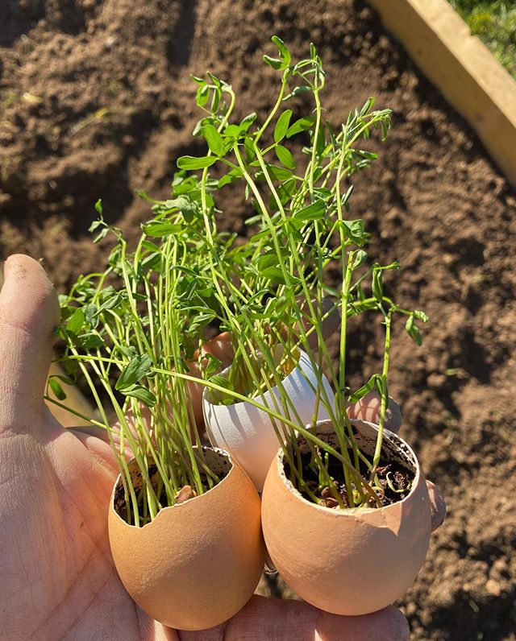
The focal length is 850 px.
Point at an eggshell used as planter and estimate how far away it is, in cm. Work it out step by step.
Position in the image: (347, 536)
Endpoints: (268, 552), (430, 520)
Span in the image = sqrt((430 - 268)^2 + (552 - 520)^2) = 165 px
True span ≈ 4.6 cm
Depth = focal length * true span / span in the image = 850 * 4.6 / 165 = 23.7 cm
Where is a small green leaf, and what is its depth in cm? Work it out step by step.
Position in the image: (161, 229)
Endpoints: (143, 229), (182, 228)
Span in the image = sqrt((182 - 143)^2 + (229 - 228)^2) = 39 px
True span ≈ 1.2 cm
Depth = focal length * true span / span in the image = 850 * 1.2 / 39 = 26.2 cm
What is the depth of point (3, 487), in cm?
27.1
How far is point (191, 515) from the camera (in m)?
0.246
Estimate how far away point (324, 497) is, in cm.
25.3
